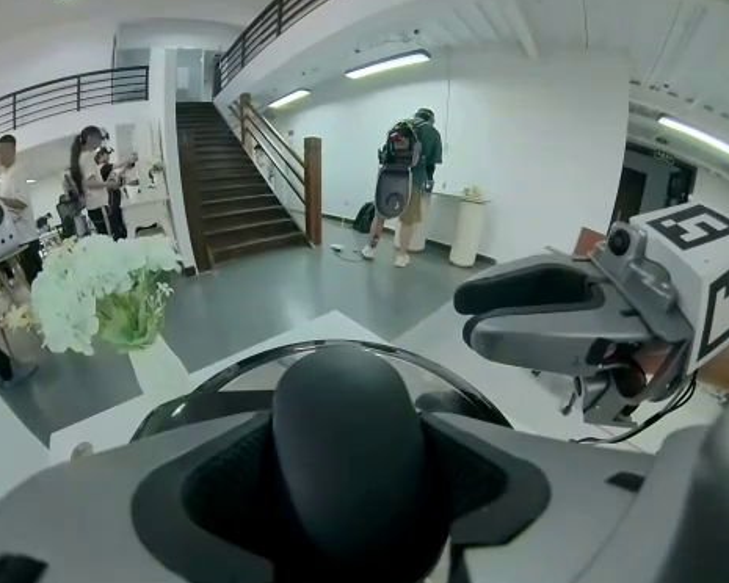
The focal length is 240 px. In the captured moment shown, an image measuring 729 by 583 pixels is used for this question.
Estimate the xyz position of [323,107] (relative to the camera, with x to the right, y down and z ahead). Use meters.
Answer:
(-0.671, -3.309, 3.596)

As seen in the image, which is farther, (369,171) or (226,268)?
(369,171)

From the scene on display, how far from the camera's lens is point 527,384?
56.94 inches

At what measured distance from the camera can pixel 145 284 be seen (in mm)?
192

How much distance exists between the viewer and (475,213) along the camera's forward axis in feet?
7.571

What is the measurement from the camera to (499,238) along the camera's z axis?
8.315ft

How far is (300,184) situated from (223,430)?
3379 millimetres

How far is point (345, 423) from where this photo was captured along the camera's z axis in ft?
0.297

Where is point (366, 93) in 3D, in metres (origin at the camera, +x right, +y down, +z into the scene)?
(0.076, -3.015, 3.013)

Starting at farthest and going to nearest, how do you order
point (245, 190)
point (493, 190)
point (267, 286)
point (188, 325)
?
1. point (245, 190)
2. point (493, 190)
3. point (267, 286)
4. point (188, 325)

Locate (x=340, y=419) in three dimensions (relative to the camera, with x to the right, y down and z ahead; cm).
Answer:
(-0.9, 5.4, 9.2)

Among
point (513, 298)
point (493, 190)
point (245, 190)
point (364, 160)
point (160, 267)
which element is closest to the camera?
point (513, 298)

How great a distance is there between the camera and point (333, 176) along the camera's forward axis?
3952 mm

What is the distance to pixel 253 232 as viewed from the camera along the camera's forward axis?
2.565 metres

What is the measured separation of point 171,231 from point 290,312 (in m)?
1.483

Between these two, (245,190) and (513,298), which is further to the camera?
(245,190)

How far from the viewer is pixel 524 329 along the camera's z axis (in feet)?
0.358

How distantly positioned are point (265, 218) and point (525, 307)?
3.097m

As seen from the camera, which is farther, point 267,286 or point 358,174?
point 358,174

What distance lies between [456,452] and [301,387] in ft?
0.235

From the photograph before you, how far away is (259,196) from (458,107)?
2756mm

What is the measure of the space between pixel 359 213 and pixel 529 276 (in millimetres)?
3694

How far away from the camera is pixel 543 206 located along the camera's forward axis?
6.965 ft
